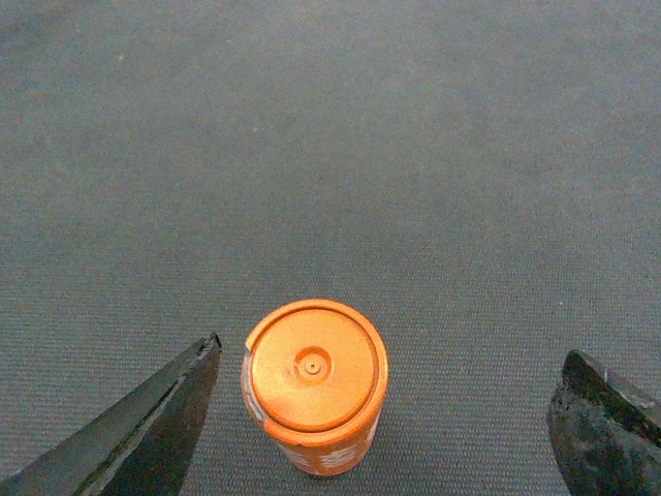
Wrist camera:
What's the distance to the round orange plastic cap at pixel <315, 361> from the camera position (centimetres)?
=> 12.9 cm.
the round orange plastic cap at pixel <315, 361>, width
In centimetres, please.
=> 3.9 cm.
